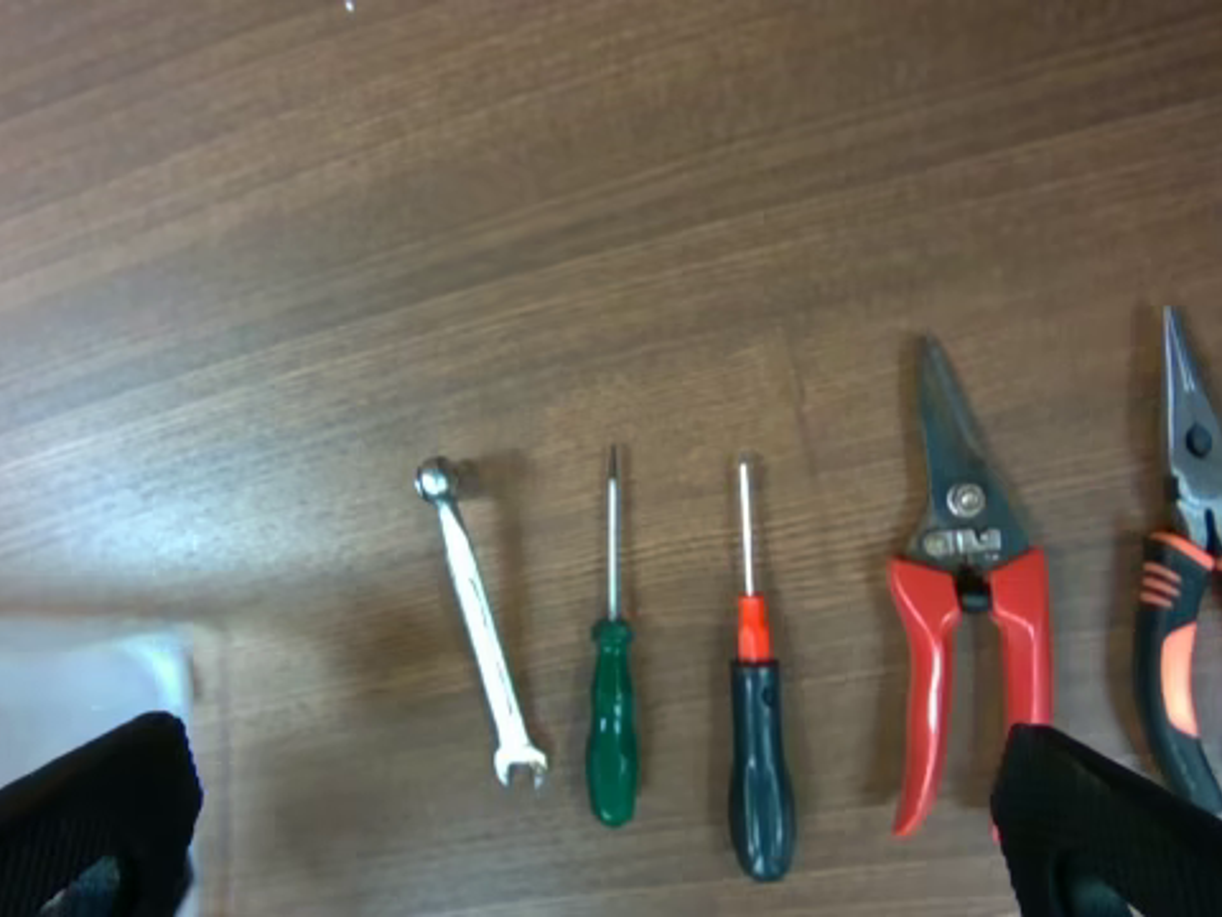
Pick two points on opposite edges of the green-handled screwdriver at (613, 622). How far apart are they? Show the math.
Real span ≈ 13.8 cm
Endpoints: (613, 447), (613, 826)
Apparent span = 826 - 447 = 379 px
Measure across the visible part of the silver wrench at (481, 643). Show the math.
Real span ≈ 12.0 cm
Endpoints: (425, 463), (520, 764)
Apparent span = √((520 - 425)² + (764 - 463)²) = 316 px
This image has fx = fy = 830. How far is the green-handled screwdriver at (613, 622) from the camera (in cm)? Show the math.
Depth = focal length × real span / apparent span = 830 × 13.8 / 379 = 30.2 cm
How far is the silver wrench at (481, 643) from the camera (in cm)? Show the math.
Depth = focal length × real span / apparent span = 830 × 12.0 / 316 = 31.5 cm
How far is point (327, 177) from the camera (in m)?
0.34
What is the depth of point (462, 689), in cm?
32.2
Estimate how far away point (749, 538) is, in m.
0.31
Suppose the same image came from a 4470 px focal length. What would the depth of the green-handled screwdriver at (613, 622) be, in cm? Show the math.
Depth = focal length × real span / apparent span = 4470 × 13.8 / 379 = 162.8 cm
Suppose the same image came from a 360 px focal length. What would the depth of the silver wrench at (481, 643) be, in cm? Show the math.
Depth = focal length × real span / apparent span = 360 × 12.0 / 316 = 13.7 cm
